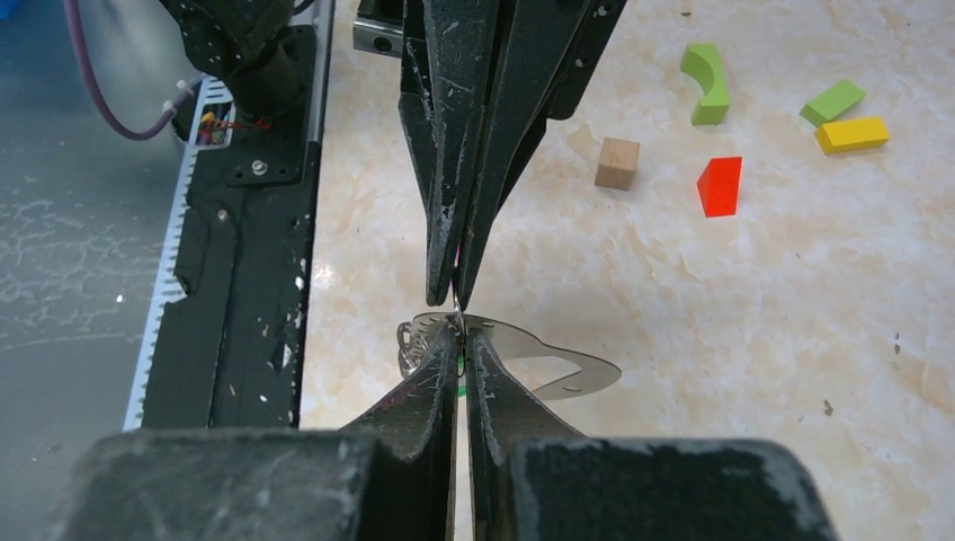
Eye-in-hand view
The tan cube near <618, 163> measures 3.1 cm across.
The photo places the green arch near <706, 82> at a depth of 45.0 cm.
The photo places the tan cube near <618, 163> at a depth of 39.8 cm.
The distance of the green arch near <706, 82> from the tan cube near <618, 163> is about 14.1 cm.
